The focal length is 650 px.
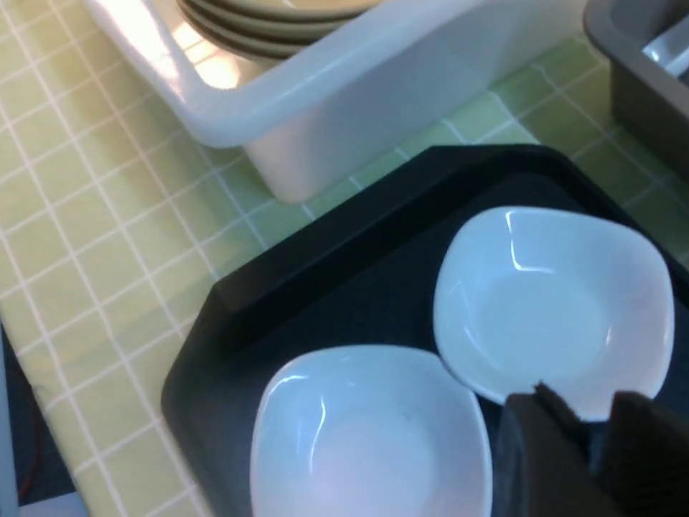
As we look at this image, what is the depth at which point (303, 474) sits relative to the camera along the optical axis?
366 millimetres

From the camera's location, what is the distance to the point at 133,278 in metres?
0.443

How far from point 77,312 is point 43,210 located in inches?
3.60

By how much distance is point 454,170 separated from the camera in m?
0.413

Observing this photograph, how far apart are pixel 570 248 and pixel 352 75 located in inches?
6.63

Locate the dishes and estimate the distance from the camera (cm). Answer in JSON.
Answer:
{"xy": [367, 431], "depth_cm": 37.5}

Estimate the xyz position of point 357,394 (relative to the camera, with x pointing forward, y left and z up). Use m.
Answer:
(0.382, -0.008, -0.080)

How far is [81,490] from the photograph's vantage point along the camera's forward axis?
1.268ft

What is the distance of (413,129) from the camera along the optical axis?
452mm

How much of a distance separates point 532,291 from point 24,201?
36.8cm

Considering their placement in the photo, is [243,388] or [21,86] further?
[21,86]

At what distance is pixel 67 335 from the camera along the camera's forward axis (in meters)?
0.431

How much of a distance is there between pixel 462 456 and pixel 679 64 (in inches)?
10.63

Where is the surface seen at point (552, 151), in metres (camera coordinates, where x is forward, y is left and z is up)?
(0.432, -0.137, 0.070)

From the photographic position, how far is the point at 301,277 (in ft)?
1.312

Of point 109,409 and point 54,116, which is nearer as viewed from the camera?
point 109,409

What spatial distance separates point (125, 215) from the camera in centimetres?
46.6
